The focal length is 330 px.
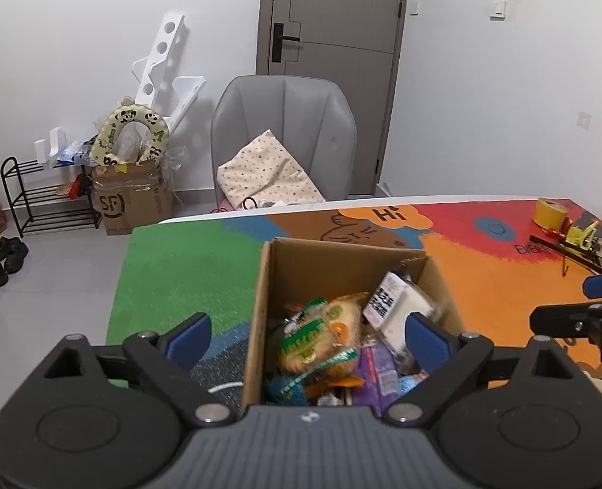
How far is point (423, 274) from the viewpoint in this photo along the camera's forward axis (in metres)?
0.30

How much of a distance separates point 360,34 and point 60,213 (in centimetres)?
218.0

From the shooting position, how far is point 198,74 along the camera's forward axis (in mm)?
1582

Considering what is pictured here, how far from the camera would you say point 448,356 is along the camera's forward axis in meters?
0.10

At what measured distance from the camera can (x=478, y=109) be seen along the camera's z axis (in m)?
1.22

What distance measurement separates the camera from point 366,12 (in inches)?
61.80

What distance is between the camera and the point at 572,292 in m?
0.40

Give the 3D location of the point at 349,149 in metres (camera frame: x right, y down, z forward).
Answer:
(0.153, -0.299, 1.004)

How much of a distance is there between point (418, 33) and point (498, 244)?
1.61 metres

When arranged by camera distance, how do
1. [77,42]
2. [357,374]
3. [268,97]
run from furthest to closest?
[77,42] → [268,97] → [357,374]

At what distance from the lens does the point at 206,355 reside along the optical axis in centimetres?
29.9

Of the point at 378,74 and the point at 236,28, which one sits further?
the point at 378,74

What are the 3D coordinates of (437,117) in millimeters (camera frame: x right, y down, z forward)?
(708, -660, 1515)

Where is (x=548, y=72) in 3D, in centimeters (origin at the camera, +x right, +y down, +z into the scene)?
(87.6, -60.9, 79.6)

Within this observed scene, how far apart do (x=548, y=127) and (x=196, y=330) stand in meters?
1.26

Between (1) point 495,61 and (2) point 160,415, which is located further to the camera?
(1) point 495,61

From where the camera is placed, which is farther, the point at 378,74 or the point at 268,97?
the point at 378,74

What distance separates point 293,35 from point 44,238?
1.94 meters

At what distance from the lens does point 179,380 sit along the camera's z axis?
0.07 metres

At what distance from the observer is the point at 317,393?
246 mm

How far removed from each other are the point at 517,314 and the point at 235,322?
361mm

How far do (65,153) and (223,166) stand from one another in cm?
120.2

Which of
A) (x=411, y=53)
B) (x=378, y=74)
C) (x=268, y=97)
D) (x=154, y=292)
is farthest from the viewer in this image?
(x=378, y=74)
